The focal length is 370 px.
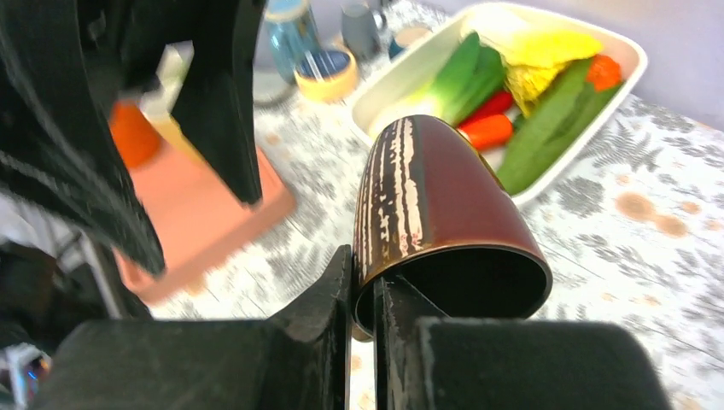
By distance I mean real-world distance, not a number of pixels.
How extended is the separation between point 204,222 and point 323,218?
16.5cm

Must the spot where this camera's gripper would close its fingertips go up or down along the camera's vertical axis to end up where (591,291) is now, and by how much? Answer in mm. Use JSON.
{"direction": "down", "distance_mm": 70}

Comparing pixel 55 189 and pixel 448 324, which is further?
pixel 55 189

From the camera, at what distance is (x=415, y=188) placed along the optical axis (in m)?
0.124

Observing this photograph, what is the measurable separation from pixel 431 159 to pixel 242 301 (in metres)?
0.378

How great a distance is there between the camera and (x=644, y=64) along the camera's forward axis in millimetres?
458

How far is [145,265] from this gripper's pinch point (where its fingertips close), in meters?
0.099

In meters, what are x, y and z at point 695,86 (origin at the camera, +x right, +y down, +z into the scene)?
(0.433, -0.161, 0.480)

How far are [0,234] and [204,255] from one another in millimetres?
381

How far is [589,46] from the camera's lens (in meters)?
0.473

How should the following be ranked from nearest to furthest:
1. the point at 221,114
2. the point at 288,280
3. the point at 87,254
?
the point at 221,114, the point at 288,280, the point at 87,254

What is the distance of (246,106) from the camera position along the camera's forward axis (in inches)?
7.79

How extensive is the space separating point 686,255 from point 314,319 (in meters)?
0.483

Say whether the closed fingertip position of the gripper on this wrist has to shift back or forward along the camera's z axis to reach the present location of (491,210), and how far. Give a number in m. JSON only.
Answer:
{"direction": "back", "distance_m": 0.033}

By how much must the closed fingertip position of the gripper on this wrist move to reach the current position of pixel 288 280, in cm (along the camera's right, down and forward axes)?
(-9.4, 6.9, 30.3)

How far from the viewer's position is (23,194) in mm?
153

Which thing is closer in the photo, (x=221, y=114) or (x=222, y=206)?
(x=221, y=114)

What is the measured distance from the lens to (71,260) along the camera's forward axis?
1.690ft

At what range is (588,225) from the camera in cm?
43.4

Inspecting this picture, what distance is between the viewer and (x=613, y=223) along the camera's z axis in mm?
431

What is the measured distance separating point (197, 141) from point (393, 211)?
0.147m

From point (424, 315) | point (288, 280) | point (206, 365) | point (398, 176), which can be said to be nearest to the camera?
point (206, 365)

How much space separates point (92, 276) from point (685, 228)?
29.07 inches

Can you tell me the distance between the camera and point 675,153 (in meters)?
0.471

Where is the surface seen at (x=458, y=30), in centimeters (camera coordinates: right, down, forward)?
(14.6, -28.0, 57.5)

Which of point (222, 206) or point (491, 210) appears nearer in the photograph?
point (491, 210)

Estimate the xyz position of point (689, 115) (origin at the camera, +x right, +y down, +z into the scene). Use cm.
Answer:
(44.6, -12.9, 50.3)
